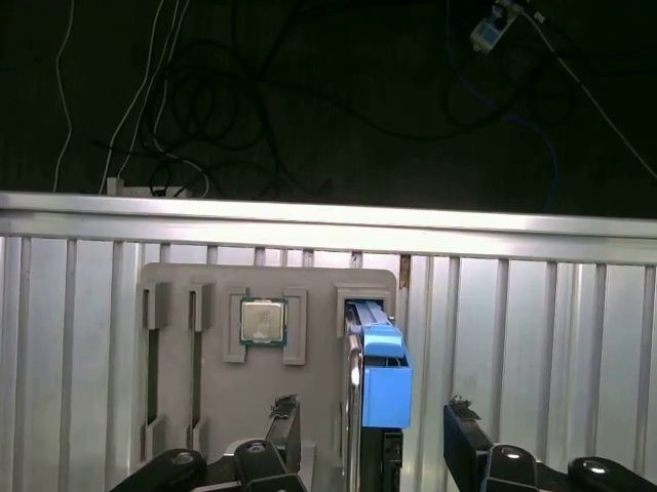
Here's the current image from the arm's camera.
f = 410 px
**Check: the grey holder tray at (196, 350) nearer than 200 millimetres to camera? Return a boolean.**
False

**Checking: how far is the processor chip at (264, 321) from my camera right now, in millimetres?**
About 316 millimetres.

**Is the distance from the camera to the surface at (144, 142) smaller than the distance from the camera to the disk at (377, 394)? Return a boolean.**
False

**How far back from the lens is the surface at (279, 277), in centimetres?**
About 32.6 centimetres.

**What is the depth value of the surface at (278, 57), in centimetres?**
About 116.3 centimetres.

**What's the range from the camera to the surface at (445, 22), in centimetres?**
About 114.4 centimetres.

